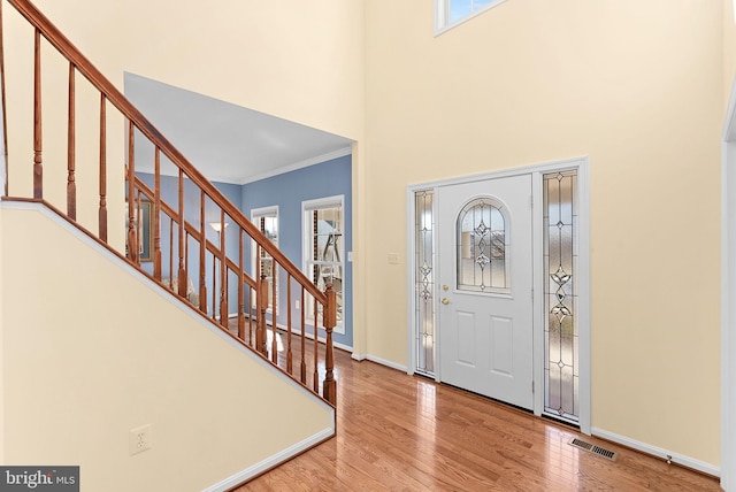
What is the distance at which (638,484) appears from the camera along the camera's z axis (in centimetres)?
202

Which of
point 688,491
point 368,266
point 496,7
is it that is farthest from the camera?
point 368,266

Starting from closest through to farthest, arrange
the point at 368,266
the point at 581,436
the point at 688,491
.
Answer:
the point at 688,491, the point at 581,436, the point at 368,266

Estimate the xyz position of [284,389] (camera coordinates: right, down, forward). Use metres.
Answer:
(-0.53, 0.91, 2.23)

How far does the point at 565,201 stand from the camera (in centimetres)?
269

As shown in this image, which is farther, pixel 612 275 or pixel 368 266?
pixel 368 266

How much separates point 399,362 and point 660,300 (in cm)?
235

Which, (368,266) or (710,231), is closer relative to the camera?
(710,231)

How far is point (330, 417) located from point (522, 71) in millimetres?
3103

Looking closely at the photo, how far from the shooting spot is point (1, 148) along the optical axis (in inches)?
55.0

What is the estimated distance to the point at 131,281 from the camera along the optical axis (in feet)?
5.34

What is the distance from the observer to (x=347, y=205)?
4430 mm

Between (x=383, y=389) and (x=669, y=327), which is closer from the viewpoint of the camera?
(x=669, y=327)

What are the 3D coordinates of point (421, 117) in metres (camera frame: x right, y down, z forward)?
(0.55, -1.31, 3.56)

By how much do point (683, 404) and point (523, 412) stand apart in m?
1.03

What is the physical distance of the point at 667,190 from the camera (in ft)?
7.32

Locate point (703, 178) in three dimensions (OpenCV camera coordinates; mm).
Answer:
(2024, -406, 2105)

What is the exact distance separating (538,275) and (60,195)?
336cm

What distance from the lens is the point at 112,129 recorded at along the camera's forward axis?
2305 millimetres

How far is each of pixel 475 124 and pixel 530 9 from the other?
3.09 ft

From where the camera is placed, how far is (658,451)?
225cm

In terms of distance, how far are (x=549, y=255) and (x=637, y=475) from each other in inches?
58.1

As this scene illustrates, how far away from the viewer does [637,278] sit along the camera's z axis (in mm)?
2346
